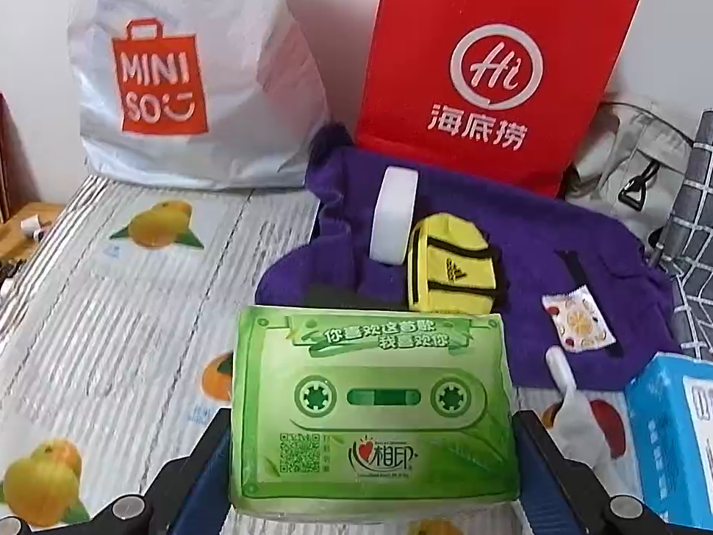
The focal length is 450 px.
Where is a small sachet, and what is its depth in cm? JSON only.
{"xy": [578, 320], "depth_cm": 38.3}
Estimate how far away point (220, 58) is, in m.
0.279
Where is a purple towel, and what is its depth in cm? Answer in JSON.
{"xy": [531, 260], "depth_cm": 42.8}
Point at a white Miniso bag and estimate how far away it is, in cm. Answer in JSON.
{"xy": [184, 47], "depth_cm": 26.7}
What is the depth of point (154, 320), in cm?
30.7
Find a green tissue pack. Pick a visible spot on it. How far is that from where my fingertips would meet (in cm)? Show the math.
Where the fingertips would meet: at (375, 418), depth: about 13.1 cm
Green tissue pack: at (373, 411), depth: about 10.2 cm
Ahead = object depth - fingertip depth = 10.2 - 13.1 = -2.9 cm
Right of the fingertips: about 0.0 cm
Down from the fingertips: about -0.9 cm
Distance = sqrt(ahead^2 + right^2 + down^2) = sqrt((-2.9)^2 + 0.0^2 + (-0.9)^2) = 3.0 cm
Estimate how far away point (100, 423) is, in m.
0.249
